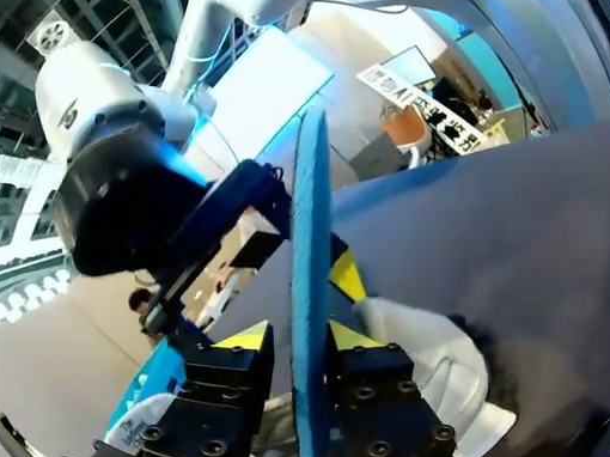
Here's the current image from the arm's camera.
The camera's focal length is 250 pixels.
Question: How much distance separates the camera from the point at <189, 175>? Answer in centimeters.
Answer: 12.0

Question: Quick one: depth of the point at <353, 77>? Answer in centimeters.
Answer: 207.5

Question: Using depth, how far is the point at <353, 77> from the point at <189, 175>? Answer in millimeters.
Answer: 2469

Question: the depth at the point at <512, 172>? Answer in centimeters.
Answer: 22.3

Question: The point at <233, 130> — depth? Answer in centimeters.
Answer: 181.3

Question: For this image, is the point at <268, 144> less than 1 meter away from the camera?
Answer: no

